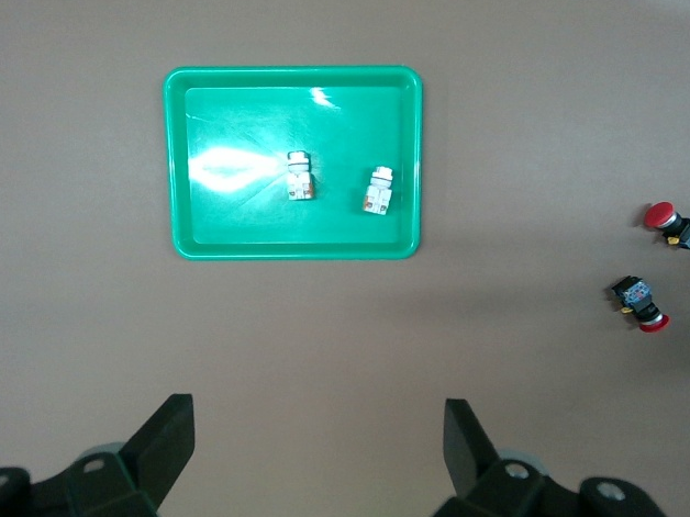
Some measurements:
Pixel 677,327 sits 63 cm from the camera.
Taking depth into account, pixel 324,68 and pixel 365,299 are 32 cm apart.
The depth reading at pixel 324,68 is 55 cm.
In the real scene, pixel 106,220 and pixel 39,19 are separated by 27 cm, point to point.
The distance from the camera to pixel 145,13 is 56 cm.
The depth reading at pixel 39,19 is 56 cm.
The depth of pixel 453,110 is 58 cm.
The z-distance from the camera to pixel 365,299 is 62 cm.
